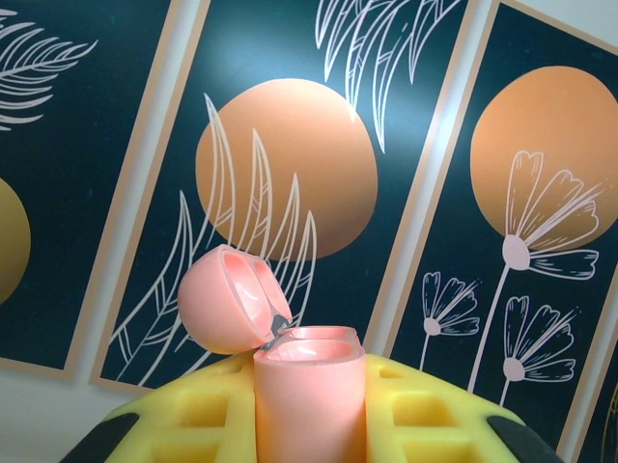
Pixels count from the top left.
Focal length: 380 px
Operator: Distance to point [472, 149] exceeds distance to the lid at [227, 300] by how much?
Robot: Roughly 45.0 centimetres
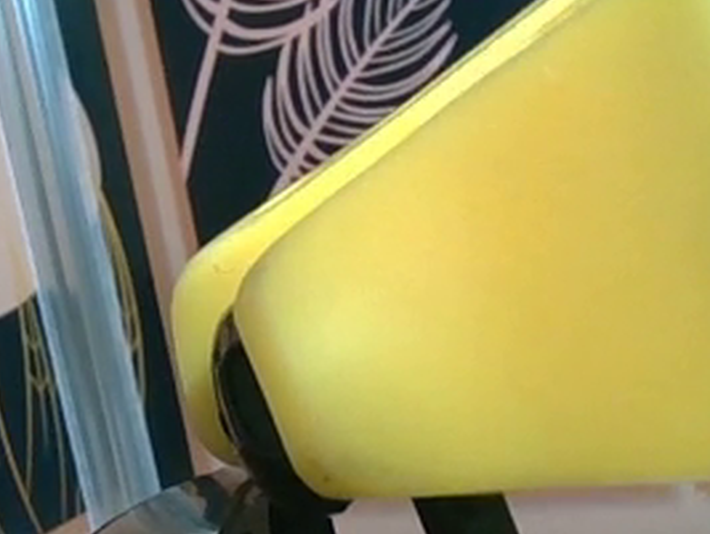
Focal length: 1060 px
Operator: Distance to point [54, 89] exceeds distance to point [434, 152] by how much?
Robot: Roughly 73.9 centimetres
